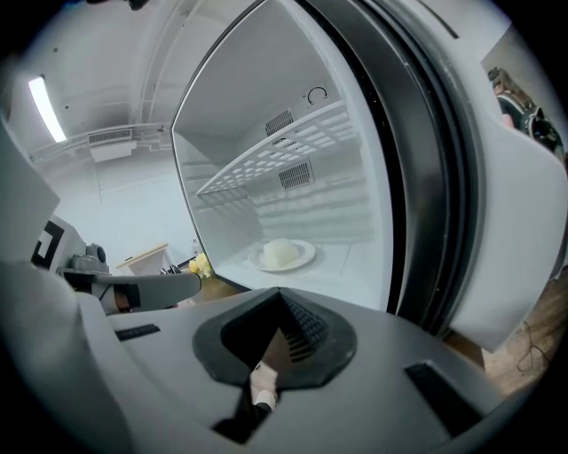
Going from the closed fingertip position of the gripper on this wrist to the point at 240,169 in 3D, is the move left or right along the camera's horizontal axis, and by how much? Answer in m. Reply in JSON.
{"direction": "left", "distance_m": 0.070}

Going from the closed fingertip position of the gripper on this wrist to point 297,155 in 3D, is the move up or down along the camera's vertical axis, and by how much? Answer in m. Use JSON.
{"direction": "up", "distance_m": 0.182}

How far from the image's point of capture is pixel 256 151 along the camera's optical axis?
0.538 ft

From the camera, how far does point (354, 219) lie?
0.931ft

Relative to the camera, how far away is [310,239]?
0.37m

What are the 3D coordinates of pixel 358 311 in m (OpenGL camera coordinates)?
(0.046, -0.053, -0.066)

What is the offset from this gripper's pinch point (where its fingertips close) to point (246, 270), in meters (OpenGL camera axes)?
(-0.078, -0.054, -0.193)

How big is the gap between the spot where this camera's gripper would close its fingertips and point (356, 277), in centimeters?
13.6

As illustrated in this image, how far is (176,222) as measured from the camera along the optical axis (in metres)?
3.12

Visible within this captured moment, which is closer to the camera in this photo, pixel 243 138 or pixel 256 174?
pixel 256 174

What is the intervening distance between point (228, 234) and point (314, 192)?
0.27 m

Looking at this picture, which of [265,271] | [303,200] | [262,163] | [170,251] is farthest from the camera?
[170,251]

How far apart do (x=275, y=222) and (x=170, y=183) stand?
4225mm

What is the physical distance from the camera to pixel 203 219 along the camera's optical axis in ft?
1.06

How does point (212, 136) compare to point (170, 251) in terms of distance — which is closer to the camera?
point (212, 136)

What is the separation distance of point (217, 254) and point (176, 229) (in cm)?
387.9

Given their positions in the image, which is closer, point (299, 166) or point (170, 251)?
point (299, 166)

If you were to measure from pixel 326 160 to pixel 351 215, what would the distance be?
139 mm

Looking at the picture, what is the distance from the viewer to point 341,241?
0.30 m

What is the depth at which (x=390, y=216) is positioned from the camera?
7.9 cm

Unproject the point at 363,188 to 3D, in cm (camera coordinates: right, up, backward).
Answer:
(17.0, 7.6, -25.3)

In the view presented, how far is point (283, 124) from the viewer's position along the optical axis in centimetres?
30.4

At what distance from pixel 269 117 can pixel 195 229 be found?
36.7 cm

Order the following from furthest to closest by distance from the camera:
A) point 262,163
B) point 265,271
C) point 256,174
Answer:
1. point 256,174
2. point 265,271
3. point 262,163

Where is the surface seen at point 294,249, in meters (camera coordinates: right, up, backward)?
(0.024, -0.053, -0.274)

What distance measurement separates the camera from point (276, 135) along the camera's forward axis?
136mm

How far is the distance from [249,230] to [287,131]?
0.35 metres
